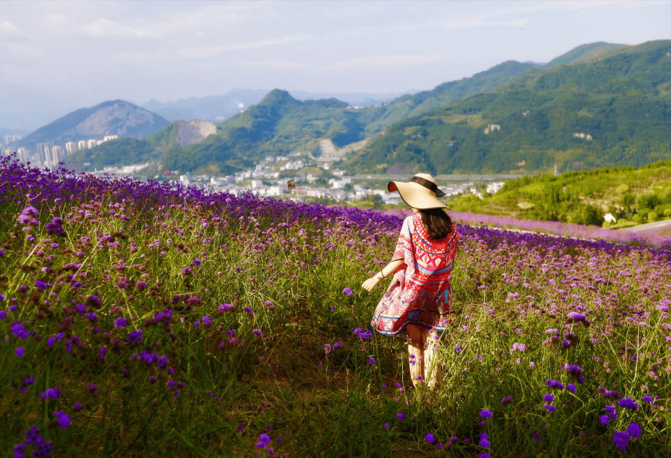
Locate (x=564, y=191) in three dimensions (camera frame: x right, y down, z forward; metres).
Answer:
(14.63, -2.38, 22.61)

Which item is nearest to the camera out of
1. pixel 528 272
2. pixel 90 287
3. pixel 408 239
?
pixel 90 287

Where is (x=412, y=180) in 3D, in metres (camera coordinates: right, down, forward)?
(0.81, -0.51, 3.73)

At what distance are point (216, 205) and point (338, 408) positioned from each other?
4.94 meters

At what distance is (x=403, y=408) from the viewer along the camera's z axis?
2674 millimetres

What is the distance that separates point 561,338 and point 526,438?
2.88ft

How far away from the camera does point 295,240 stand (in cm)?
489

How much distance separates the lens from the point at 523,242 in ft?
26.5

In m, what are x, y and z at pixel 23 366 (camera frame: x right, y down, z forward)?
(-1.57, 0.69, 1.78)

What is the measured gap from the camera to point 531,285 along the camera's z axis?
479 centimetres

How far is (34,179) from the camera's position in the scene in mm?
5648

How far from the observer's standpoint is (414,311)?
134 inches

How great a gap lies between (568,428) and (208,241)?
3.58 meters

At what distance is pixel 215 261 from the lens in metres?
3.90

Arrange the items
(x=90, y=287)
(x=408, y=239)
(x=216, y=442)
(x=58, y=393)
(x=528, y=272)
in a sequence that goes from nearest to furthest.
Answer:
(x=58, y=393), (x=216, y=442), (x=90, y=287), (x=408, y=239), (x=528, y=272)

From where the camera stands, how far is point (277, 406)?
9.00 ft

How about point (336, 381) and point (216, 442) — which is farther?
point (336, 381)

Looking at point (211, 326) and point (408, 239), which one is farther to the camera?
point (408, 239)

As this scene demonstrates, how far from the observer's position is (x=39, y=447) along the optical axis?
138cm

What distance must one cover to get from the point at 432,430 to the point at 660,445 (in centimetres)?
143

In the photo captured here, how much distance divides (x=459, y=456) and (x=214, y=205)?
5279 millimetres

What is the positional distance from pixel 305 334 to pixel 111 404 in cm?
206
